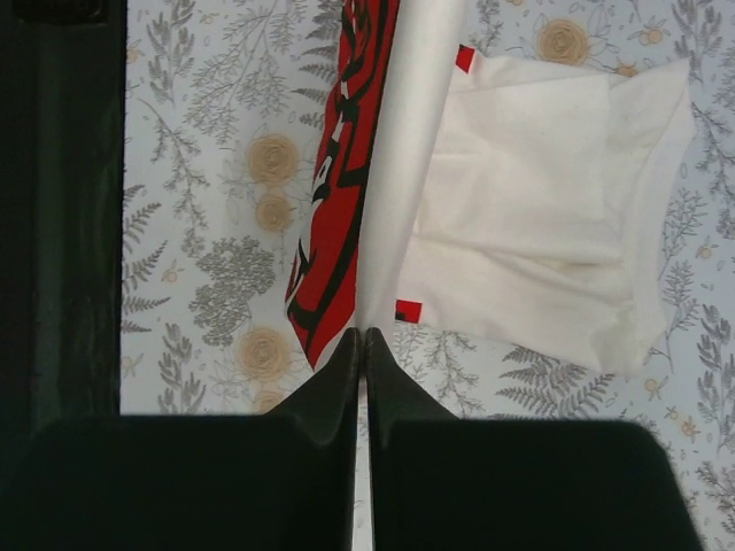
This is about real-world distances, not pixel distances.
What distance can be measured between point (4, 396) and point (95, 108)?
0.231m

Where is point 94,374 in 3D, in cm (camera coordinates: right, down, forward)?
(-20.7, 7.1, 33.9)

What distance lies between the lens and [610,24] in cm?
34.2

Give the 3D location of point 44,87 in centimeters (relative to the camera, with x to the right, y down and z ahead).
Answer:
(-25.1, -15.0, 34.6)

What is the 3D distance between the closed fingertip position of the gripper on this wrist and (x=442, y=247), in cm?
20.2

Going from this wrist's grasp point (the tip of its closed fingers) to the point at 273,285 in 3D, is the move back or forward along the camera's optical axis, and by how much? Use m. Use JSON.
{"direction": "forward", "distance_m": 0.189}

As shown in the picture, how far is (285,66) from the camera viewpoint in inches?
13.53

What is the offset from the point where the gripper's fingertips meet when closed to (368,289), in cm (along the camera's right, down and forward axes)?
(0.1, -1.6, 0.0)

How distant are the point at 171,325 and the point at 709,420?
408mm

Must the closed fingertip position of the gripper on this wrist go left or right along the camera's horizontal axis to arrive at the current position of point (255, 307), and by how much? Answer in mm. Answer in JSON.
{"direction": "left", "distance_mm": 83}

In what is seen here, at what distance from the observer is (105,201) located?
342mm

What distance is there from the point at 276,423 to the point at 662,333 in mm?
376

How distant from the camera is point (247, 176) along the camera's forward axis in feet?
1.120

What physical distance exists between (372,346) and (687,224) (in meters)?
0.324

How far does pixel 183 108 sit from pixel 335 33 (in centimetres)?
13.0

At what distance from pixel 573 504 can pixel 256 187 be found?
0.337 metres

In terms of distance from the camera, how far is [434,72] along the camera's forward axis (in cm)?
13.2

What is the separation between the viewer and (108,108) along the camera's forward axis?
34.5cm

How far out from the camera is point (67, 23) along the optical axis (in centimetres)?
34.7

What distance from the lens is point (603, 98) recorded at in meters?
0.339

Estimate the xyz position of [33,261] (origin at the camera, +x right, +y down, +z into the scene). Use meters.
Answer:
(-0.256, -0.015, 0.342)

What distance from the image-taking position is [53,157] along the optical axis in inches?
13.55
